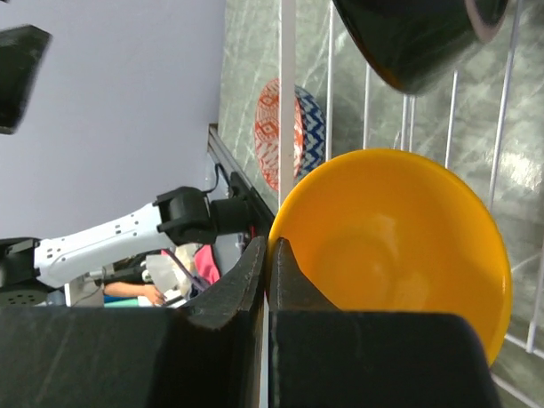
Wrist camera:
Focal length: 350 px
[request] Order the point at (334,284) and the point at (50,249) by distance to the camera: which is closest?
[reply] point at (334,284)
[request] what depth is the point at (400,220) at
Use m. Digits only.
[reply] 0.165
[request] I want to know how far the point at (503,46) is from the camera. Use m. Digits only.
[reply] 0.202
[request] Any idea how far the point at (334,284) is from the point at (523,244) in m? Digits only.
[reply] 0.123
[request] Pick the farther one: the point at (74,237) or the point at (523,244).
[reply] point at (74,237)
